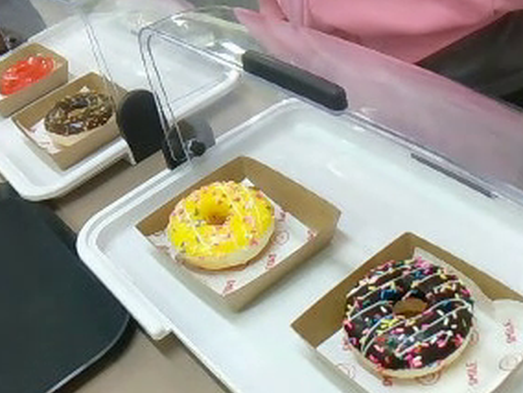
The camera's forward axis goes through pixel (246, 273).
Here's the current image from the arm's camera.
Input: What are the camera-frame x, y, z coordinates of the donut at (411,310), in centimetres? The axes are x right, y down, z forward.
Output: (11.4, 2.5, 44.7)
